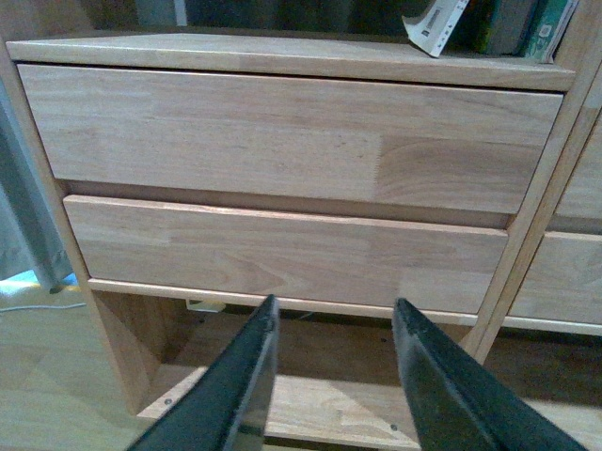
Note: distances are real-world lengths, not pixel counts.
[request] Please give distance of the point at (34, 432) from the point at (317, 230).
[reply] The distance is about 0.721m.
[request] Tell me how far into the scene the point at (34, 432) sits, measured from the camera.
[reply] 0.721m or so.
[request] how far is the point at (283, 284) from the point at (299, 84) in real life
[reply] Approximately 0.250m.
[request] What's the depth of the point at (317, 230) in this frame?
[reply] It's 0.436m away.
[request] Please compute the straight-line distance between the point at (30, 144) and the point at (452, 75).
[reply] I'd say 0.450m.
[request] distance from camera to the point at (492, 194)?
[reply] Somewhere near 0.392m.
